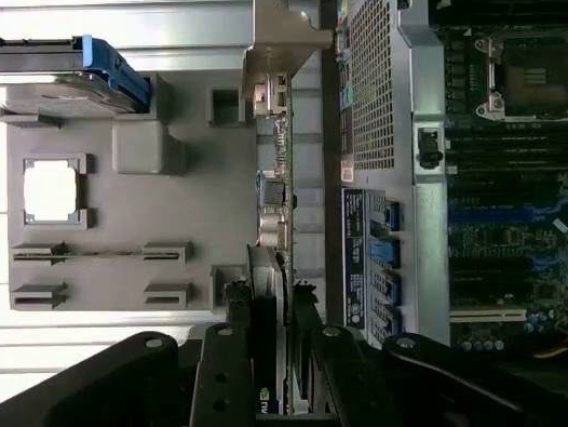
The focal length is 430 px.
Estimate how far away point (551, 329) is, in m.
0.355
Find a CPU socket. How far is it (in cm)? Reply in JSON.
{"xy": [536, 68], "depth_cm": 35.3}
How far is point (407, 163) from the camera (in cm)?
21.3
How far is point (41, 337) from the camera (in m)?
0.379
